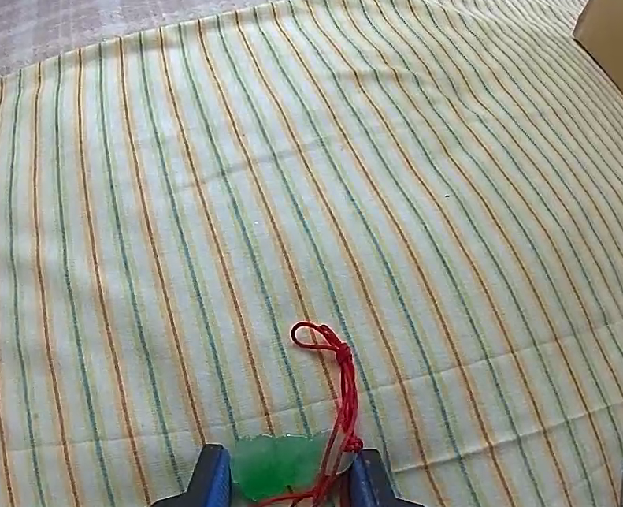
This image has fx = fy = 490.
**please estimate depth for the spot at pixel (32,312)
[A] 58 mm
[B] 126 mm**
B

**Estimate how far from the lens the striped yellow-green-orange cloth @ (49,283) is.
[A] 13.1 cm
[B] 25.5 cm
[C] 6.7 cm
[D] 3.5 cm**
A

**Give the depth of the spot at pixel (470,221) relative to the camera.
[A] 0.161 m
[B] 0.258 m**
A

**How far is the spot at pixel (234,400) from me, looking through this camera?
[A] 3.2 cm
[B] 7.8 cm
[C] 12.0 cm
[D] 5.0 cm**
C

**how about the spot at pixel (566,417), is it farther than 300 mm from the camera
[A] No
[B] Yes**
A

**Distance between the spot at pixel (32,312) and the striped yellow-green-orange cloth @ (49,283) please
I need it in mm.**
10 mm

